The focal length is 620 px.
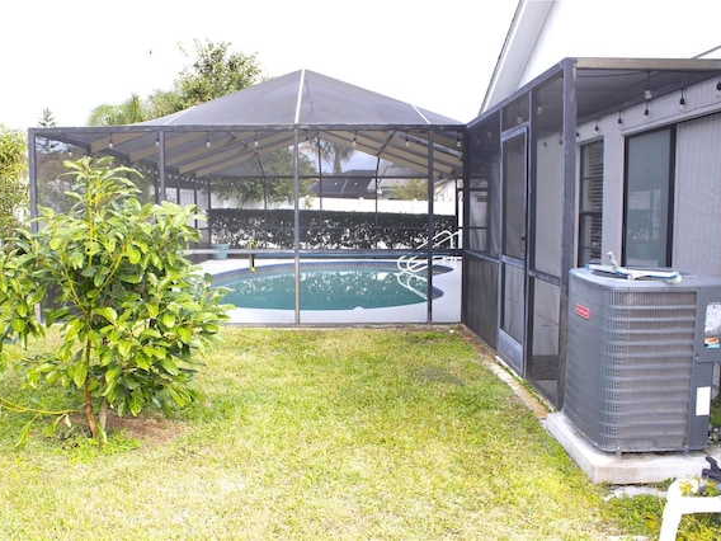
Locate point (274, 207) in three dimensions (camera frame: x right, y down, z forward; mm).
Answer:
(-2141, -1568, 15515)

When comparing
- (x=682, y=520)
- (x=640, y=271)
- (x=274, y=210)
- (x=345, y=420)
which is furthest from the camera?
(x=274, y=210)

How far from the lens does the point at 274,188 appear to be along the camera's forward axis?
50.1 ft

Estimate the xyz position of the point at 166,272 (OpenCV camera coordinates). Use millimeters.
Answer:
(-1164, 12, 3719)

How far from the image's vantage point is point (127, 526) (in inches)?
110

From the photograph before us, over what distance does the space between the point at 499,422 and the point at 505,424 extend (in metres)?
0.06

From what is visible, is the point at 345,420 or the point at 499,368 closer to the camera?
the point at 345,420

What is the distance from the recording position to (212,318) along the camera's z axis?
12.3 ft

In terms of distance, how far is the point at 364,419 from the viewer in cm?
422

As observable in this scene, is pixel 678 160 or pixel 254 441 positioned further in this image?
pixel 678 160

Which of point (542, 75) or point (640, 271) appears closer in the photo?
point (640, 271)

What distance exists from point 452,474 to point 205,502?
4.26 ft

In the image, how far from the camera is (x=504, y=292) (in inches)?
228

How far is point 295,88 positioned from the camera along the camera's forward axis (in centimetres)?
853

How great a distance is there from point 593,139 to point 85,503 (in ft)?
20.0

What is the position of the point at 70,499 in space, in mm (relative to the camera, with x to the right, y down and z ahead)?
(-1434, 1133, 3048)

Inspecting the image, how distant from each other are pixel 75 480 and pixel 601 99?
5.18 meters

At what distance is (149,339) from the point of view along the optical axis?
3.68m

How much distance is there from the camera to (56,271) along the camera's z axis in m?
3.54

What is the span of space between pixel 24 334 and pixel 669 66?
4285 mm

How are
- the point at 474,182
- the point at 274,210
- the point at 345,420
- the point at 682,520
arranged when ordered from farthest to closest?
the point at 274,210 > the point at 474,182 > the point at 345,420 > the point at 682,520

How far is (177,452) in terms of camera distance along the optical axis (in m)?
3.69

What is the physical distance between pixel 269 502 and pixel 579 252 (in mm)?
5539
